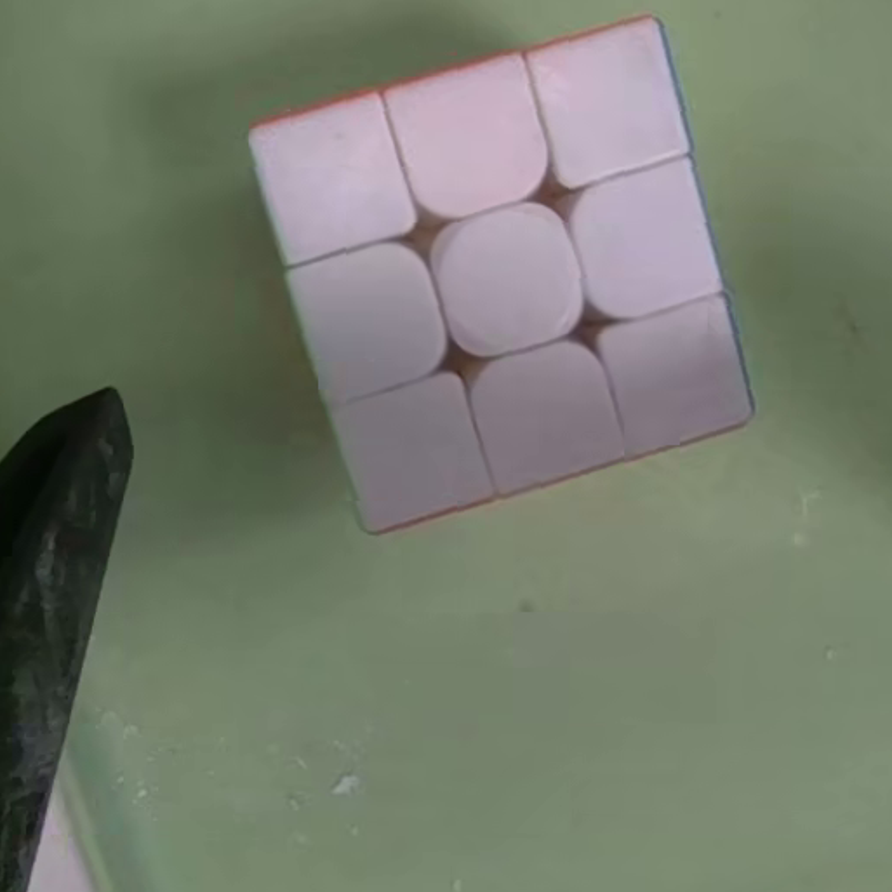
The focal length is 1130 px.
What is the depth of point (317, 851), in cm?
21.7
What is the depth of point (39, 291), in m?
0.197
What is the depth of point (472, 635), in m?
0.212
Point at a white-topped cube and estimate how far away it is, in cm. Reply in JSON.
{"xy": [329, 169], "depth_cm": 14.2}
